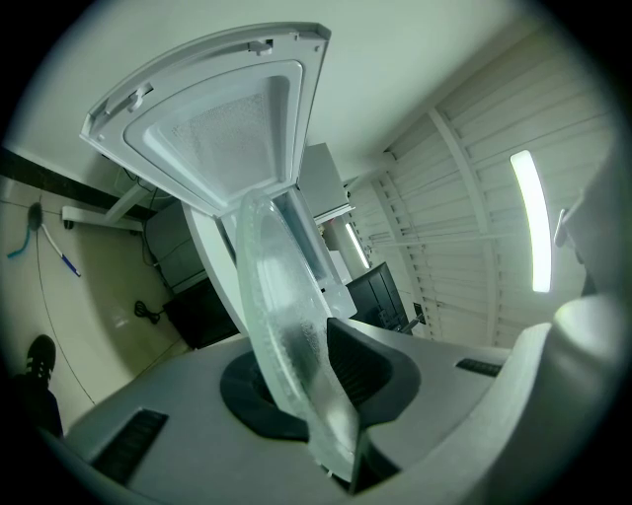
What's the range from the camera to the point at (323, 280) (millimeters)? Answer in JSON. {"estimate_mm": 456}
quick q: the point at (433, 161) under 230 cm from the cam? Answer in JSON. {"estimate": true}
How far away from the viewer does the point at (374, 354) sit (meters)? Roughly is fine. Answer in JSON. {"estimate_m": 0.06}
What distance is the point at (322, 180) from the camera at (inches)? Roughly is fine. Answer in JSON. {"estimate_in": 39}
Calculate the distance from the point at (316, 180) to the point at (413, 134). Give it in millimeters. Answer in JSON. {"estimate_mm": 1633}
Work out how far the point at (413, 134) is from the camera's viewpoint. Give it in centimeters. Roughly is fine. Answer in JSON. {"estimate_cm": 140}
